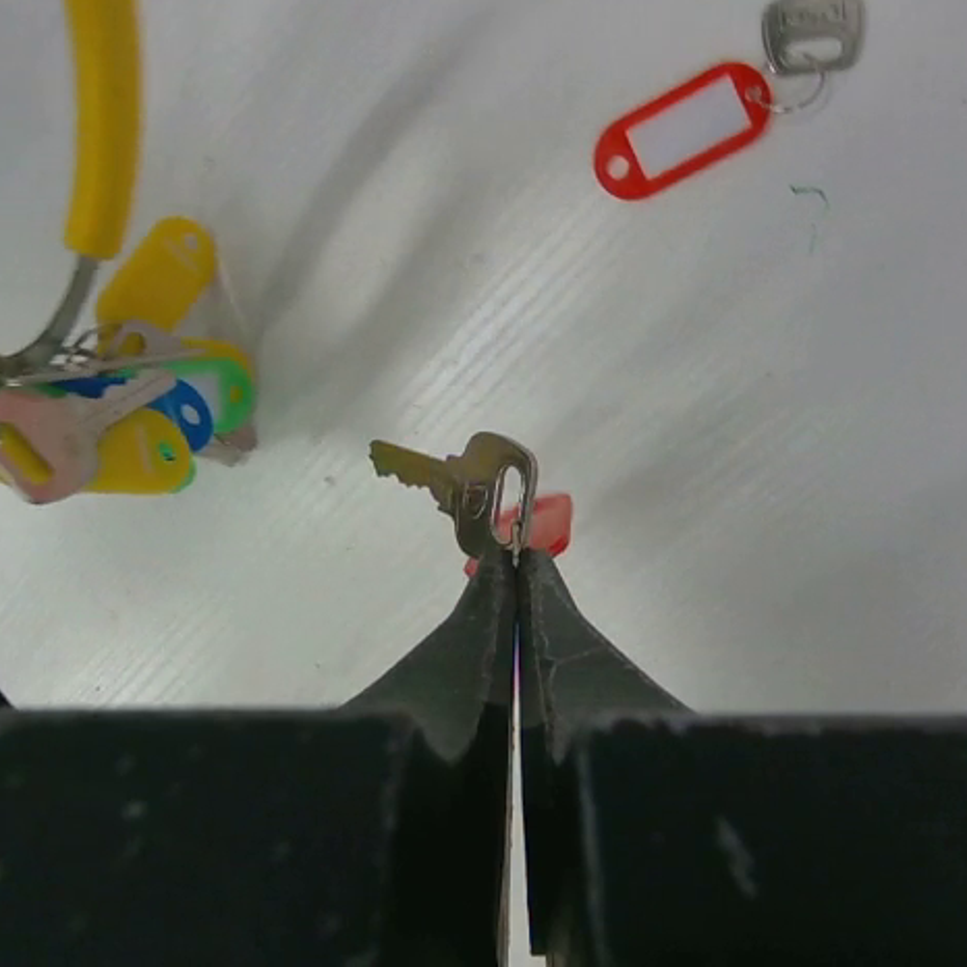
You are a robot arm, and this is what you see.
1. Turn the picture upside down. Is the yellow tag @ (x=167, y=272) now to the right or left of the red tag @ (x=702, y=121)?
a) left b) right
b) right
2. Making a two-panel strip of the key @ (x=816, y=11) and the yellow tag @ (x=167, y=272) arranged as they are in the photo, which panel goes on the right, the yellow tag @ (x=167, y=272) or the key @ (x=816, y=11)?
a) the key b) the yellow tag
a) the key
3. Cutting the print down the middle and keeping only the right piece, would you still have most of the key @ (x=816, y=11)?
a) no b) yes
b) yes
